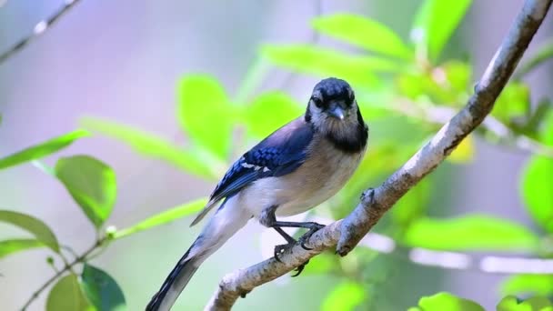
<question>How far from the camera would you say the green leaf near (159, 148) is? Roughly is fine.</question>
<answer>About 93cm.</answer>
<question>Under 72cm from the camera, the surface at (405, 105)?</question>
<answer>no</answer>
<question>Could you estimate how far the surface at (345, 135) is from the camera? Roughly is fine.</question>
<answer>87cm or so.</answer>
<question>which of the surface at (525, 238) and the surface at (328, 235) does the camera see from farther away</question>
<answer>The surface at (525, 238) sits farther back.</answer>
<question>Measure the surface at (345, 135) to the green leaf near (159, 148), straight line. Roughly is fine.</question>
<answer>I'd say 14cm.</answer>
